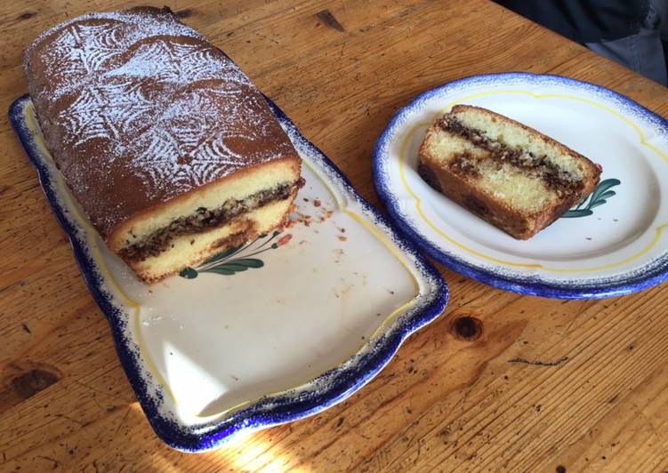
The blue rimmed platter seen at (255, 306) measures 17.0 centimeters across.
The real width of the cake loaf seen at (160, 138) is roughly 11.2 centimeters.
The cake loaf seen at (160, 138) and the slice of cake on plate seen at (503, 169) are 19.8 centimeters apart.
